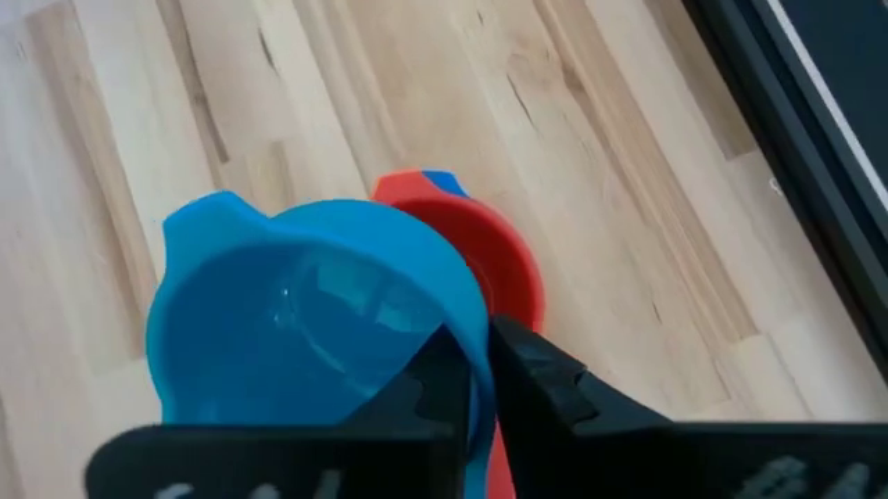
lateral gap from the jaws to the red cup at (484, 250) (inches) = right by 0.2
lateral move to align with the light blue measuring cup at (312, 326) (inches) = left by 1.8
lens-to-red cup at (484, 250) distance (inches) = 6.4
